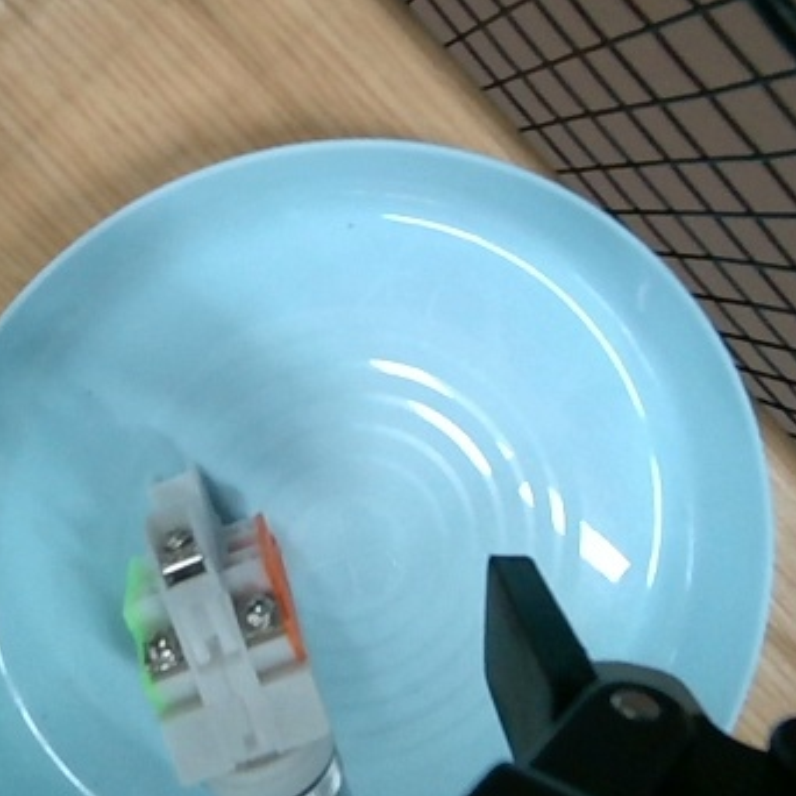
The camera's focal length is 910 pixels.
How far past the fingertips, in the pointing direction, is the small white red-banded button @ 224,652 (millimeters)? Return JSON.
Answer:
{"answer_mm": 5}
